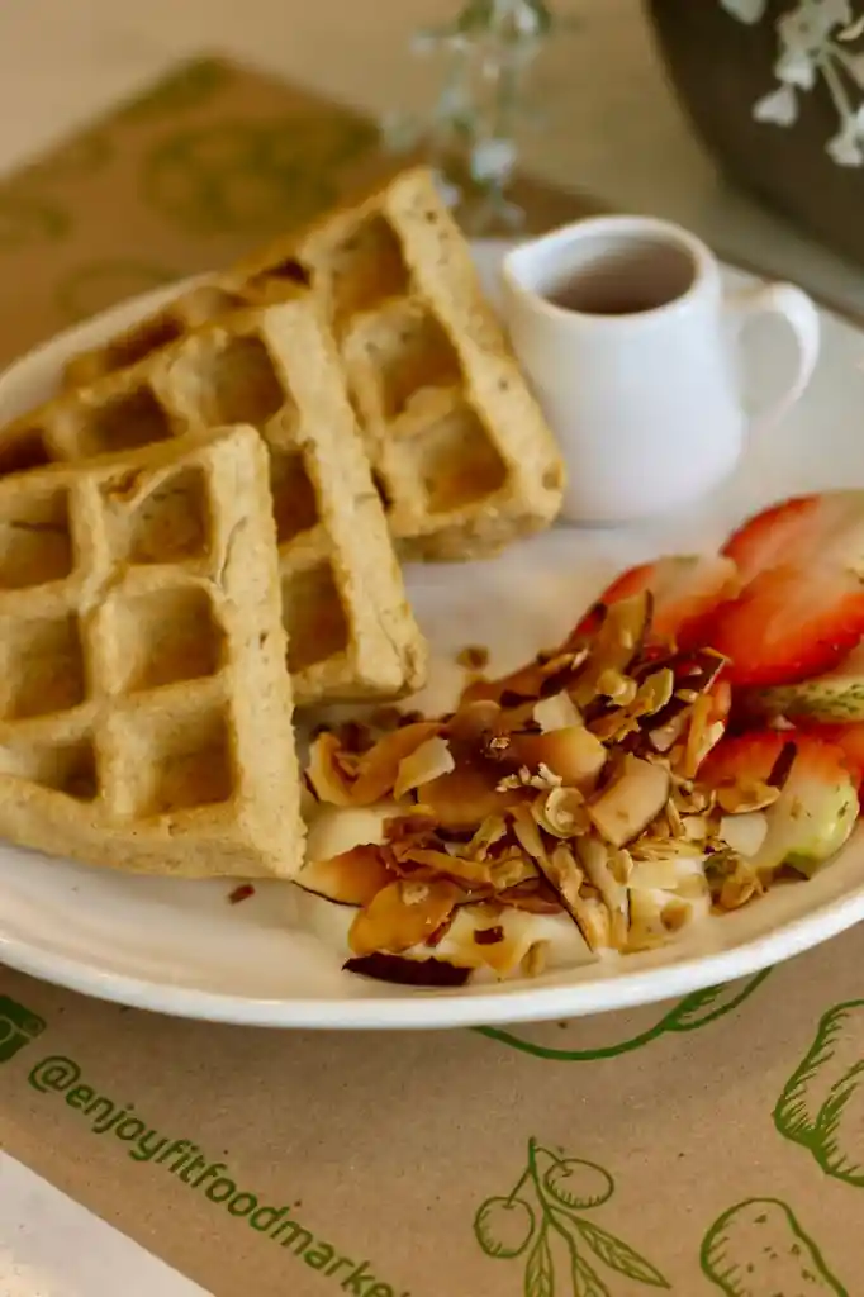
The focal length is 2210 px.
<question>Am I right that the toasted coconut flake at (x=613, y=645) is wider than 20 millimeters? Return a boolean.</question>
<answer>False</answer>
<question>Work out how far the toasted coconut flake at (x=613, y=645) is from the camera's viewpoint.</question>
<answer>Roughly 421 millimeters.</answer>
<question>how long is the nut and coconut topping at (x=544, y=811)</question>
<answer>Roughly 91 millimeters.</answer>
